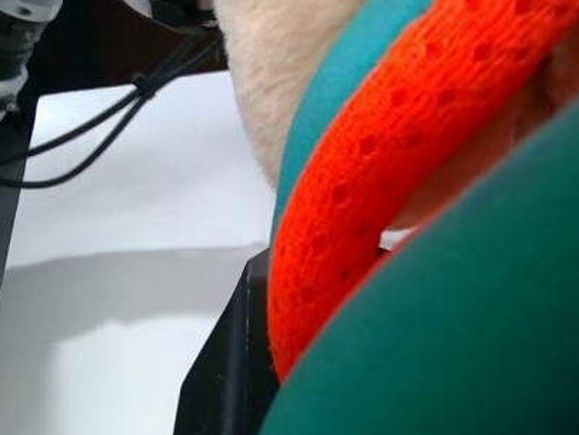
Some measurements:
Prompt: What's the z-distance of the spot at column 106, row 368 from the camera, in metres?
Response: Around 0.314 m.

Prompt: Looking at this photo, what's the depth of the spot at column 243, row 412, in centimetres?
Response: Around 6.5 cm.

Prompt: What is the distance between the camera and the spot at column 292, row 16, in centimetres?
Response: Around 7.7 cm.

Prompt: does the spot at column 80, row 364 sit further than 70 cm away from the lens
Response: Nope.

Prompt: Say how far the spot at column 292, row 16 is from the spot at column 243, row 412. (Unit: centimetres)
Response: Around 5.2 cm.

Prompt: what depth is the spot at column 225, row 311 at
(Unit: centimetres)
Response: Around 7.1 cm.

